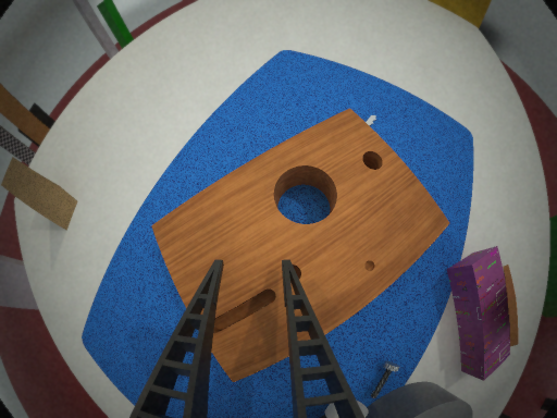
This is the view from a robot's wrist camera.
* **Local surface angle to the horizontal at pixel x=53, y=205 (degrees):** 49 deg
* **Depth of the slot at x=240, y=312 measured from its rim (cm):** 1.3 centimetres
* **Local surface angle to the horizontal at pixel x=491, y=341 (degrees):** 0 deg
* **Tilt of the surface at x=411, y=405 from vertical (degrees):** 0 deg
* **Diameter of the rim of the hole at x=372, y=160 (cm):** 1.7 centimetres
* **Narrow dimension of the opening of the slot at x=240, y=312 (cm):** 0.9 centimetres
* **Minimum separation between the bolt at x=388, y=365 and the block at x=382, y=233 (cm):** 6.3 centimetres
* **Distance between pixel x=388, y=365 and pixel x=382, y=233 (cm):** 10.9 centimetres
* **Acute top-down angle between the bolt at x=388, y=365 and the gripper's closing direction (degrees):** 63 deg
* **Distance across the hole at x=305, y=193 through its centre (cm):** 4.5 centimetres
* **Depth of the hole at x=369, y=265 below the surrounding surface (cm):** 0.3 centimetres
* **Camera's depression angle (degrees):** 71 deg
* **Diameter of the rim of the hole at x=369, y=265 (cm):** 0.7 centimetres
